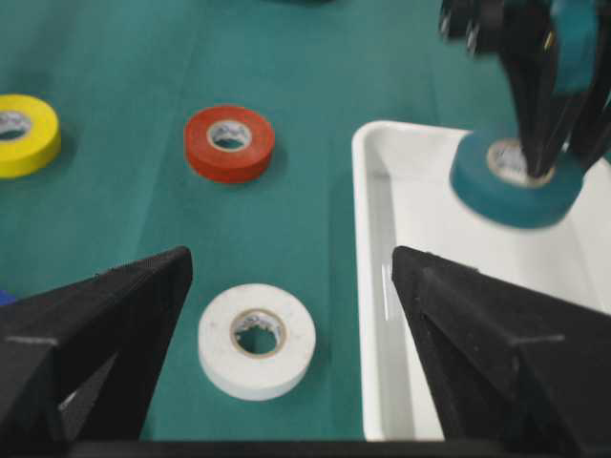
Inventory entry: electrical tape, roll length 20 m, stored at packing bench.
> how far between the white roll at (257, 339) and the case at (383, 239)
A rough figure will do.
0.13 m
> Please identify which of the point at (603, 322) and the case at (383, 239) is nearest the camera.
the point at (603, 322)
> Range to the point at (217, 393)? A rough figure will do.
0.39 m
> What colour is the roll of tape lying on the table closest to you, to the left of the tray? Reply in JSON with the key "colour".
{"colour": "white"}
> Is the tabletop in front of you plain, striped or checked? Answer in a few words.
Plain, with no pattern
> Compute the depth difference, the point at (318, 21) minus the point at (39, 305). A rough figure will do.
0.55 m
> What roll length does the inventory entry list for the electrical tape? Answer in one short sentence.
The listed roll length is 20 m.
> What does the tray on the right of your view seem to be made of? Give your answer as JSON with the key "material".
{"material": "plastic"}
